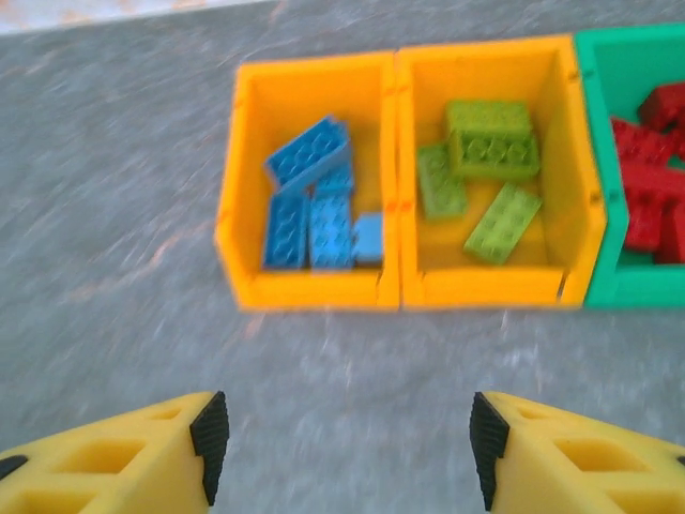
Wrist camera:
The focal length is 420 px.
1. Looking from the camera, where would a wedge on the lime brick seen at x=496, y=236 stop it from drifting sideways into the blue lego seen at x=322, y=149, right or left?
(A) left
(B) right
A
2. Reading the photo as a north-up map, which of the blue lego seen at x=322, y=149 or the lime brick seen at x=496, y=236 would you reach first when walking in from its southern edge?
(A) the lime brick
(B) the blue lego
A
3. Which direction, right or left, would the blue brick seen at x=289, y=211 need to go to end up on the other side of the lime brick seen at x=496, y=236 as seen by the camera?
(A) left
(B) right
B
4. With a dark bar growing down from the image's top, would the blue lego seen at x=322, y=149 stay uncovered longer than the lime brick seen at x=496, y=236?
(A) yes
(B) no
B
